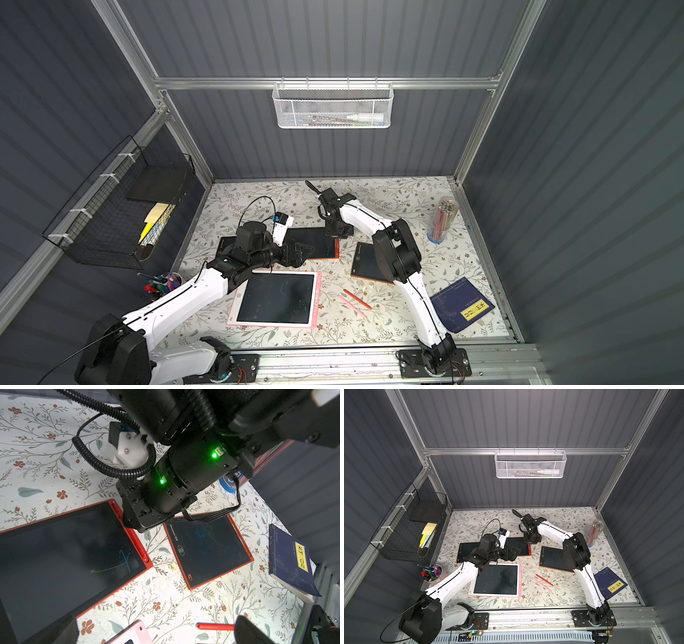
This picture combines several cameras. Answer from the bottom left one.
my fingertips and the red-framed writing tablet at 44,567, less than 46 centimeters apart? Yes
